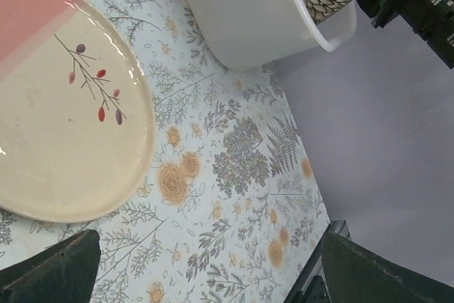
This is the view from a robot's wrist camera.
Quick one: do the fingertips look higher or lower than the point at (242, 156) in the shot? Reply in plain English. In the shot, the fingertips appear lower than the point at (242, 156).
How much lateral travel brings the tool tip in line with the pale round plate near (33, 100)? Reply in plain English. About 0.143 meters to the left, I think.
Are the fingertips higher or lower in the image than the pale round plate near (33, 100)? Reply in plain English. In the image, the fingertips appear lower than the pale round plate near (33, 100).
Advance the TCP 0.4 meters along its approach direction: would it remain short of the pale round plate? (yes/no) no
